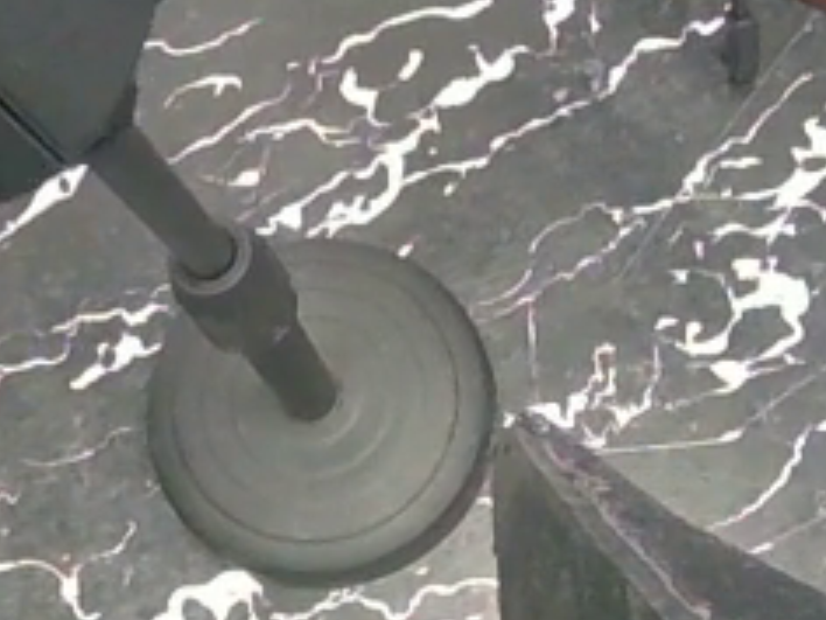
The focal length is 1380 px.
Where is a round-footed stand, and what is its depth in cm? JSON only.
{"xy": [344, 495], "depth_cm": 42.5}
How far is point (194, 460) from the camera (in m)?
0.439
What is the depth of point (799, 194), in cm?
43.1
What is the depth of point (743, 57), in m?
0.437
